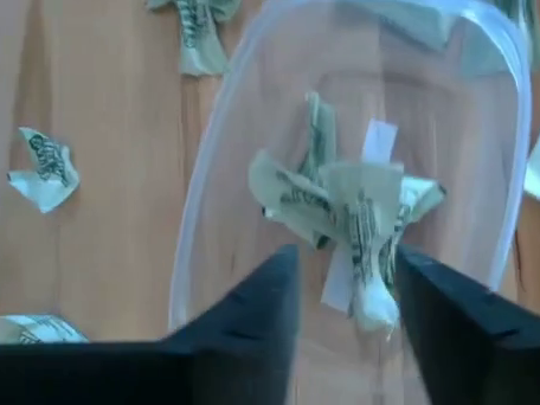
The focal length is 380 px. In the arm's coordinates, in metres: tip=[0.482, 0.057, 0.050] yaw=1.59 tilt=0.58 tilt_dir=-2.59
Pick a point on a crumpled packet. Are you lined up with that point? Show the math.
Crumpled packet: pixel (362, 269)
Spot straight below the gripper: (374, 254)
Offset right in the picture: about -0.005 m
Offset up in the picture: about -0.006 m
Picture right, in the arm's axes = (cos(yaw), sin(yaw)) = (cos(1.59), sin(1.59)) = (-0.019, 1.000)
Picture up, in the arm's axes = (-sin(yaw), cos(yaw)) = (-1.000, -0.019)
Move = offset right * picture right + offset up * picture up = -0.005 * (-0.019, 1.000) + (-0.006) * (-1.000, -0.019) = (0.006, -0.005) m
Target = tip + move = (0.482, 0.057) + (0.006, -0.005) = (0.488, 0.052) m
Length of the move = sqrt(0.006^2 + (-0.005)^2) = 0.008 m
Lined up (within 0.02 m)? 0.008 < 0.02, so yes
